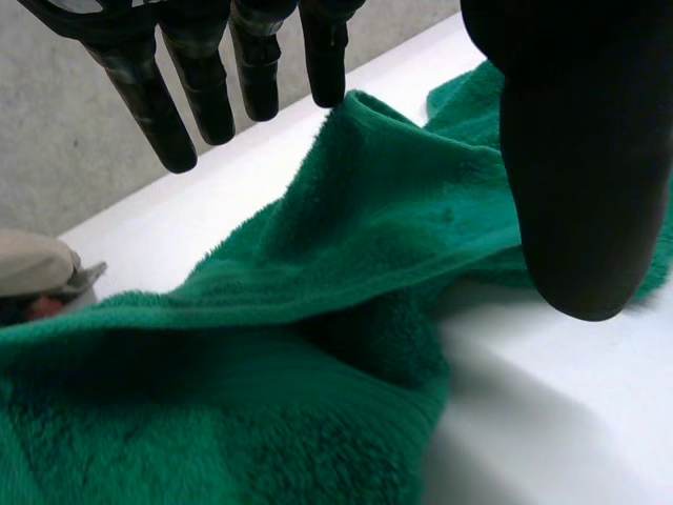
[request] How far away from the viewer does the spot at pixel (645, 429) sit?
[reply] 0.168 m
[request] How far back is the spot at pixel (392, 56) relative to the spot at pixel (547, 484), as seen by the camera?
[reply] 0.576 m
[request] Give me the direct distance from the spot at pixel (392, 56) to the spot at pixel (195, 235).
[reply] 0.537 m
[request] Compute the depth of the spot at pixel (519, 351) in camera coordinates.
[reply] 0.210 m
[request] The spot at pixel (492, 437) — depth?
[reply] 0.183 m
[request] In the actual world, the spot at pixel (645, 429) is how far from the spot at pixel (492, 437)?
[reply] 0.060 m
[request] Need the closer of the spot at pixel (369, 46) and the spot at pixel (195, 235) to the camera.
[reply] The spot at pixel (195, 235)
